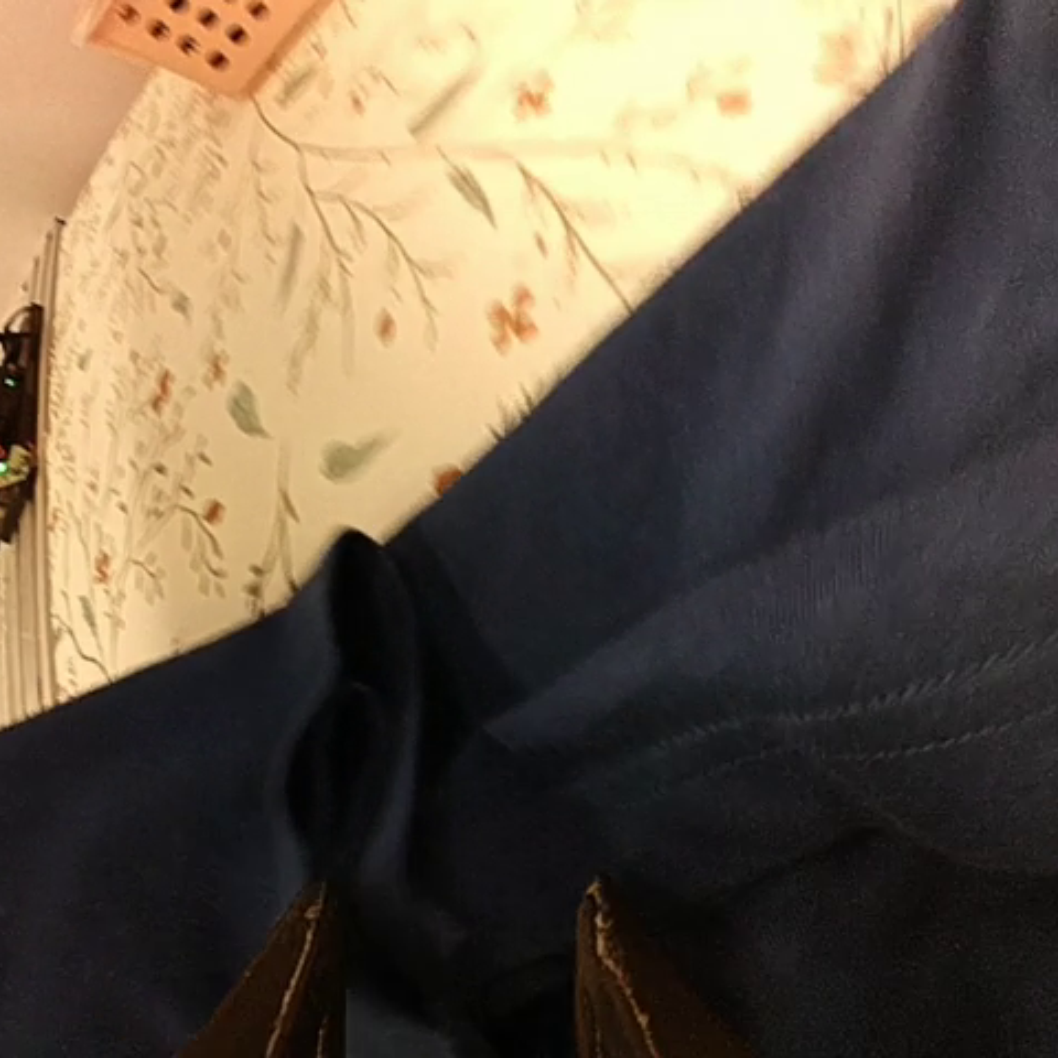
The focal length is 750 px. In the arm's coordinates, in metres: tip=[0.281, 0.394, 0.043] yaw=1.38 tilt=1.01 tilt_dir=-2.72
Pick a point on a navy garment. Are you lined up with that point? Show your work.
Navy garment: at (768, 640)
Where the gripper would land if lowered vertically: (544, 889)
Offset right in the image ≈ 0.040 m
Offset up in the image ≈ 0.033 m
Image right, in the arm's axes = (cos(yaw), sin(yaw)) = (cos(1.38), sin(1.38)) = (0.190, 0.982)
Image up, in the arm's axes = (-sin(yaw), cos(yaw)) = (-0.982, 0.190)
Move = offset right * image right + offset up * image up = 0.040 * (0.190, 0.982) + 0.033 * (-0.982, 0.190) = (-0.025, 0.046) m
Target = tip + move = (0.281, 0.394) + (-0.025, 0.046) = (0.256, 0.440) m
Distance to move = sqrt((-0.025)^2 + 0.046^2) = 0.052 m
Lined up (within 0.02 m)? 0.052 >= 0.02, so no
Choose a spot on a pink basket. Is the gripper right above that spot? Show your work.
Pink basket: at (214, 42)
Where the gripper would land if lowered vertically: (544, 889)
Offset right in the image ≈ -0.124 m
Offset up in the image ≈ 0.302 m
Image right, in the arm's axes = (cos(yaw), sin(yaw)) = (cos(1.38), sin(1.38)) = (0.190, 0.982)
Image up, in the arm's axes = (-sin(yaw), cos(yaw)) = (-0.982, 0.190)
Move = offset right * image right + offset up * image up = -0.124 * (0.190, 0.982) + 0.302 * (-0.982, 0.190) = (-0.320, -0.064) m
Target = tip + move = (0.281, 0.394) + (-0.320, -0.064) = (-0.039, 0.330) m
Distance to move = sqrt((-0.320)^2 + (-0.064)^2) = 0.326 m
Lined up (within 0.02 m)? 0.326 >= 0.02, so no
